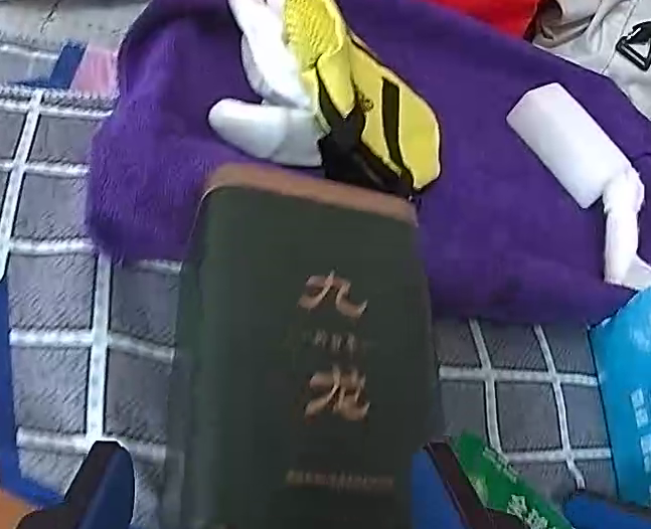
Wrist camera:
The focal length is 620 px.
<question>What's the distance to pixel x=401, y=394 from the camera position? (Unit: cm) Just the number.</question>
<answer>18.0</answer>
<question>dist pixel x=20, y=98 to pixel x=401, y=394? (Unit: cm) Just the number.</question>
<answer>22.1</answer>
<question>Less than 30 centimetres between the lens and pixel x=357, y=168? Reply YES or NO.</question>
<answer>YES.</answer>
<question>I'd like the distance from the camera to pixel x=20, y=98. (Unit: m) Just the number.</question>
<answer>0.262</answer>
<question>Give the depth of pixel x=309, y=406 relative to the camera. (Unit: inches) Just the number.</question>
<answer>6.5</answer>
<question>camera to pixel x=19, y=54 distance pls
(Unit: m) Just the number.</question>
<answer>0.273</answer>
